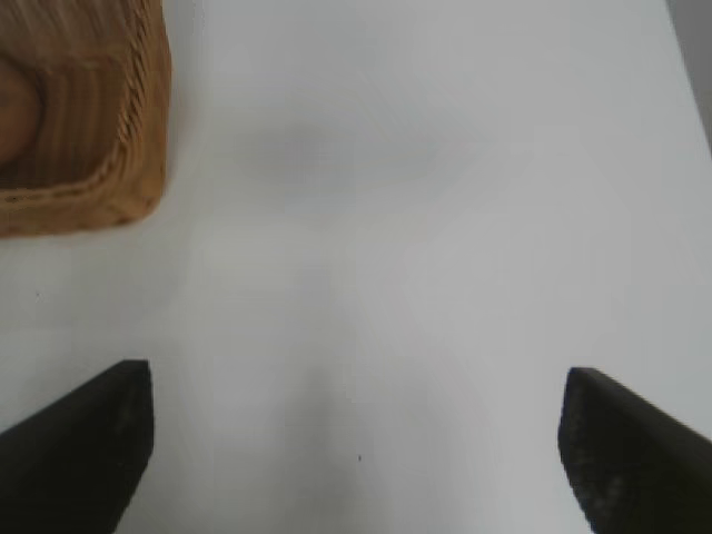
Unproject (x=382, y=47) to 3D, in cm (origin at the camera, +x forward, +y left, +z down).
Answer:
(42.7, -1.7, -15.5)

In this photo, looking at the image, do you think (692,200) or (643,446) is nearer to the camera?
(643,446)

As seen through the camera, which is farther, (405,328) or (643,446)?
(405,328)

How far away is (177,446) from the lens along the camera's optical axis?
1.033 ft

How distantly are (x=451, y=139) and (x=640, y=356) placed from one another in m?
0.180

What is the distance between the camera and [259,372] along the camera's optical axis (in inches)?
13.04

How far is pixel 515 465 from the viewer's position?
30.6 centimetres

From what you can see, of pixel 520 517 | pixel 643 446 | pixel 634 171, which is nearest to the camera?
pixel 643 446

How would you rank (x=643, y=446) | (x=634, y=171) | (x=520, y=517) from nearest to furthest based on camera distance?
1. (x=643, y=446)
2. (x=520, y=517)
3. (x=634, y=171)

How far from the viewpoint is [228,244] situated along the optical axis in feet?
1.196

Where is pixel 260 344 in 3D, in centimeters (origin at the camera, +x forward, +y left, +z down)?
(33.9, 5.9, 5.3)

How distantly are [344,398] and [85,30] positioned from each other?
12.18 inches

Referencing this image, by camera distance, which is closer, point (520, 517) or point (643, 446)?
point (643, 446)

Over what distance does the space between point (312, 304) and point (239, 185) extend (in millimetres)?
99

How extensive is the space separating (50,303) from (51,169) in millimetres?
91

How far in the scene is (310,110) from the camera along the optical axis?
40.8cm

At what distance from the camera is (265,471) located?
30.8 cm

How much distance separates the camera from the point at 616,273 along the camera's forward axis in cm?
35.2

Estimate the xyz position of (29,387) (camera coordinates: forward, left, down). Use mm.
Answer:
(331, 190, 77)

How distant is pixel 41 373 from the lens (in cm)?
33.5

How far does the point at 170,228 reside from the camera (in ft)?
1.217

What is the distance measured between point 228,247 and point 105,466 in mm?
270

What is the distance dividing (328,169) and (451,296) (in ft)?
0.396
